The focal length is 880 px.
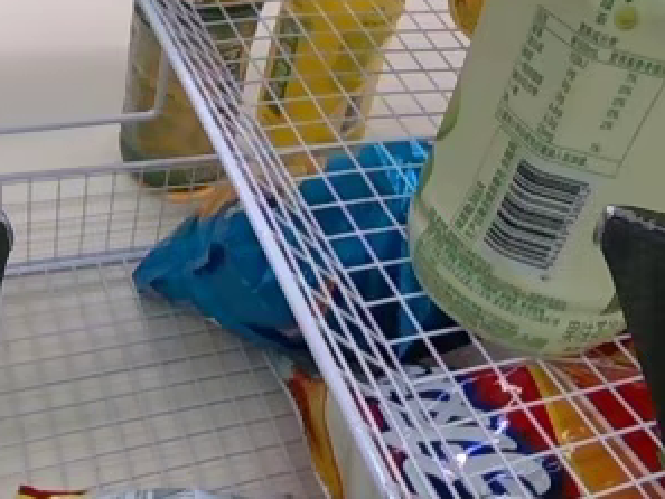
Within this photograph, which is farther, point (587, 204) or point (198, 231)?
point (198, 231)

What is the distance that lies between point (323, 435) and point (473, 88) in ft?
0.532

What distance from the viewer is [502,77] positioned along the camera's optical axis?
0.176m

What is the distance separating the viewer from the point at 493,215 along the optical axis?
7.42 inches

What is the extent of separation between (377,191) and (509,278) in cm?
13.5

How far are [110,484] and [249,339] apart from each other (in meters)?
0.074

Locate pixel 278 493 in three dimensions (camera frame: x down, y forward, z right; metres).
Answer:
(0.089, 0.332, -0.020)

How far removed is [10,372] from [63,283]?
53mm

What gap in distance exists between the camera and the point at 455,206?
0.197m

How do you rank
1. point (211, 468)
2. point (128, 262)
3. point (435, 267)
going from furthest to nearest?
1. point (128, 262)
2. point (211, 468)
3. point (435, 267)

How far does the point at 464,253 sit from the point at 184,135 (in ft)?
0.762

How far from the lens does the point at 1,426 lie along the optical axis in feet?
1.077

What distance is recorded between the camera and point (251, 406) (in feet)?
1.174

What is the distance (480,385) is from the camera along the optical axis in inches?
11.14

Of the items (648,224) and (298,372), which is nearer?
(648,224)

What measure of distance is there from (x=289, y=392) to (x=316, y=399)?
0.090 ft

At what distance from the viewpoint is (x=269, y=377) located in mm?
371

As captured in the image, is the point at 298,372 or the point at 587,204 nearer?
the point at 587,204

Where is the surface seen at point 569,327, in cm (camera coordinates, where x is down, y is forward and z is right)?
(1.6, 19.5, 5.0)

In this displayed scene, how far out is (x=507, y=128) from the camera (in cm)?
17.9

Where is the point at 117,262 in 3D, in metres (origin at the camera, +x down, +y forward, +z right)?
(0.006, 0.401, -0.099)

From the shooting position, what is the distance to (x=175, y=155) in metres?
0.409

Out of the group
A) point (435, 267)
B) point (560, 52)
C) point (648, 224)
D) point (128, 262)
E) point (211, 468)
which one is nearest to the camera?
point (648, 224)
